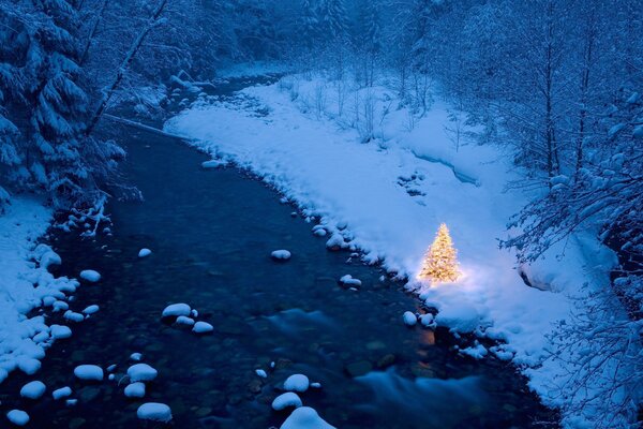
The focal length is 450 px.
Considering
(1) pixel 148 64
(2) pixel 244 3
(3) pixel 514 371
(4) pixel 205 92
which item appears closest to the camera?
(3) pixel 514 371

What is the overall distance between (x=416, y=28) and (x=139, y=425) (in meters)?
25.6

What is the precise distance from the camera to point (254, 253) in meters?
11.2

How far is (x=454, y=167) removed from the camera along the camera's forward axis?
15.0 meters

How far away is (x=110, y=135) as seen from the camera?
1602 cm

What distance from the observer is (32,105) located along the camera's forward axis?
11117 millimetres

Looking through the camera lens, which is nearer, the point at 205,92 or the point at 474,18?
the point at 474,18

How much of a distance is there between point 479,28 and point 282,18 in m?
32.1

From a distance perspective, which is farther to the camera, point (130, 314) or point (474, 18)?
point (474, 18)

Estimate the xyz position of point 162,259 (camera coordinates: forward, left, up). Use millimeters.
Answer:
(10516, 3756, -1050)

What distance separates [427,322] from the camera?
872 cm

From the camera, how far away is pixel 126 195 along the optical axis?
13391 mm

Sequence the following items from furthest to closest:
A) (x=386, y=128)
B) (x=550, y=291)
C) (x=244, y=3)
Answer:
(x=244, y=3)
(x=386, y=128)
(x=550, y=291)

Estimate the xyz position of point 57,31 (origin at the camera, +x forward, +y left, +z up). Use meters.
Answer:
(10.87, 6.44, 4.46)

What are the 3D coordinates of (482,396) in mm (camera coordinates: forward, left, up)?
(7023, -2542, -2863)

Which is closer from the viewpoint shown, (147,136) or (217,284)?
(217,284)

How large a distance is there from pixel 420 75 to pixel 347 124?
7.21 m

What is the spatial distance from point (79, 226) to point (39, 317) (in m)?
4.40

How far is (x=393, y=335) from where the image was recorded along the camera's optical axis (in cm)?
840

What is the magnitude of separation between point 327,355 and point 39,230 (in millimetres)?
7912

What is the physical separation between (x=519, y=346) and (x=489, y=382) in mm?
1093

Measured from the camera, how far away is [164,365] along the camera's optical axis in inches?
281

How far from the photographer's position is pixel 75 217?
12055 mm
